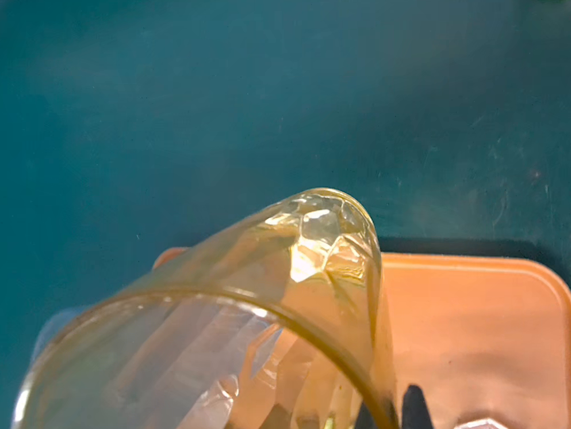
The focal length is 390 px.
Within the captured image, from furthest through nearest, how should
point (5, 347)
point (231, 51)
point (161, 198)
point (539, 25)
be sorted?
point (5, 347) → point (161, 198) → point (231, 51) → point (539, 25)

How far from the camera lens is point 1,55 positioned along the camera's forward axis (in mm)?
632

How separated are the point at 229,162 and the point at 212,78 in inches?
3.28

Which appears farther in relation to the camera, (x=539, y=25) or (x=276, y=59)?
(x=276, y=59)

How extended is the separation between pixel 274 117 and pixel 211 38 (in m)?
0.11

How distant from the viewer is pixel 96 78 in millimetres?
513

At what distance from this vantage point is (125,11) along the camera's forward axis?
48.8cm

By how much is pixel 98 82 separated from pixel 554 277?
513mm

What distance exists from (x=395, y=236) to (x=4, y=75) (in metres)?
0.59

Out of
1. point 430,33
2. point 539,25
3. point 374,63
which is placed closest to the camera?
point 539,25

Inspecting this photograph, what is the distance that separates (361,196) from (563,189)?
150 mm

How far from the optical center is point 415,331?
0.28 m

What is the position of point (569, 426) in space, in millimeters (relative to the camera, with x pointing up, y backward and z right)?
(-129, -222, 182)

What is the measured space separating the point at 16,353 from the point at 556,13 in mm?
683

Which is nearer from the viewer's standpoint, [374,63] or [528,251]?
[528,251]

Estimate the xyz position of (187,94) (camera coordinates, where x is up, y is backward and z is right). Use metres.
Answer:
(0.118, -0.428, -0.095)

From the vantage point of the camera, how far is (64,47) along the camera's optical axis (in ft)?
1.81

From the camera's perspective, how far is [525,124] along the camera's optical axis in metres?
0.24

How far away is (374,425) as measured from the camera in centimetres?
8.0

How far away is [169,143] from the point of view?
1.447 ft

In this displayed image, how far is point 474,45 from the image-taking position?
0.849 feet

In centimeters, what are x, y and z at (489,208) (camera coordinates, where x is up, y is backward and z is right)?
(0.4, -25.4, 14.6)
